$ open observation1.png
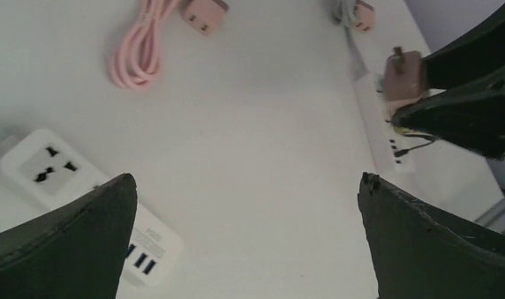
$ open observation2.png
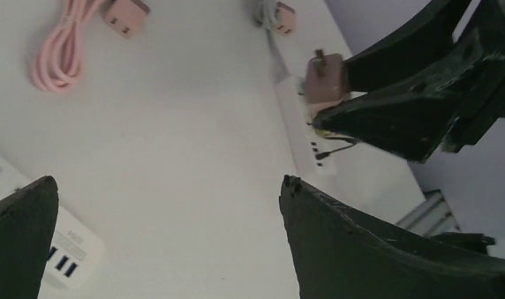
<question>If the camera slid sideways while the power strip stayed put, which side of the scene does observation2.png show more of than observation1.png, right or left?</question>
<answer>Right.</answer>
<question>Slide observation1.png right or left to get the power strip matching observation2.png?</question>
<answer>Left.</answer>
